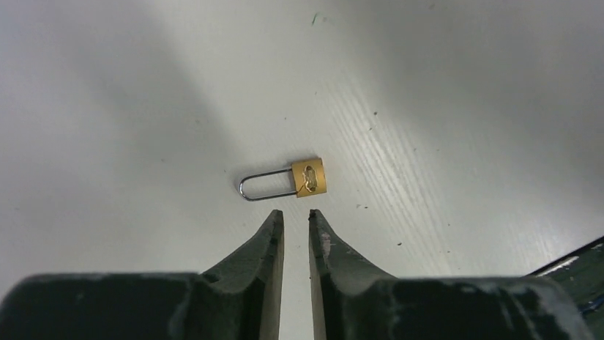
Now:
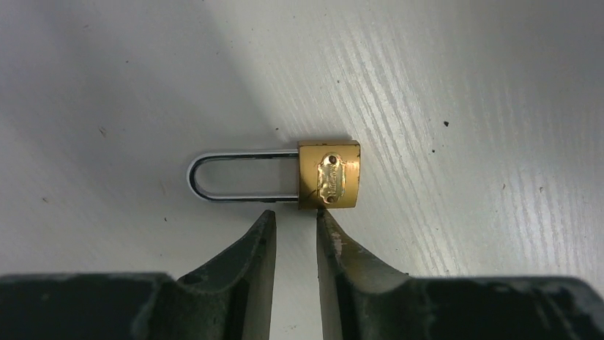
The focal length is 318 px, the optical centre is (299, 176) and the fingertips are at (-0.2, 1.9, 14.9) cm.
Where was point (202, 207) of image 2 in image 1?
[246, 205]
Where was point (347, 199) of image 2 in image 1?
[320, 188]
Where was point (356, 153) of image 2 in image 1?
[321, 163]
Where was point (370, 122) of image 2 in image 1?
[326, 146]
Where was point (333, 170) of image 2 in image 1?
[310, 173]
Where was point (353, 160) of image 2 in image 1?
[320, 167]
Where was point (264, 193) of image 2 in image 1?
[278, 192]
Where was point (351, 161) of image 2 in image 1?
[319, 167]
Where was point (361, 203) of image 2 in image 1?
[327, 191]
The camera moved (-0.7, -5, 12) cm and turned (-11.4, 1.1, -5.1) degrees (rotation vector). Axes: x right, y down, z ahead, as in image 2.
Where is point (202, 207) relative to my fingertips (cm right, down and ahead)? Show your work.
Match in image 1: (246, 205)
Lens distortion: small
Corrected for the turn = (246, 205) rotated by (11.4, -1.1, 5.1) degrees = (240, 136)
Disparity in y = 136 − 207 = -71 px
Pixels from centre = 136 − 176 = -40 px
Depth = (focal length × move down − pixels from centre × move ahead) / disparity = (318 × (-5) − (-40) × 12) / (-71) = (-1590 − (-480)) / (-71) = -1110 / (-71) = 15.6 cm
Right of the camera = (x − centre x) × depth / focal length = (202 − 299) × 15.6 / 318 = -4.8 cm
Down from the camera = (y − centre y) × depth / focal length = (207 − 176) × 15.6 / 318 = 1.5 cm
Offset = (right, down, depth) − fingertips = (-4.8, 1.5, 15.6) − (-0.2, 1.9, 14.9) = (-4.6, -0.4, 0.7) cm
Between the fingers? maybe
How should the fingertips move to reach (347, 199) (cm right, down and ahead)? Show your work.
Match in image 1: (320, 188)
Lens distortion: small
Corrected for the turn = (320, 188) rotated by (11.4, -1.1, 5.1) degrees = (316, 126)
Disparity in y = 126 − 199 = -73 px
Pixels from centre = 126 − 176 = -50 px
Depth = (focal length × move down − pixels from centre × move ahead) / disparity = (318 × (-5) − (-50) × 12) / (-73) = (-1590 − (-600)) / (-73) = -990 / (-73) = 13.6 cm
Right of the camera = (x − centre x) × depth / focal length = (347 − 299) × 13.6 / 318 = 2.1 cm
Down from the camera = (y − centre y) × depth / focal length = (199 − 176) × 13.6 / 318 = 1.0 cm
Offset = (right, down, depth) − fingertips = (2.1, 1.0, 13.6) − (-0.2, 1.9, 14.9) = (2.3, -0.9, -1.3) cm
Between the fingers? maybe
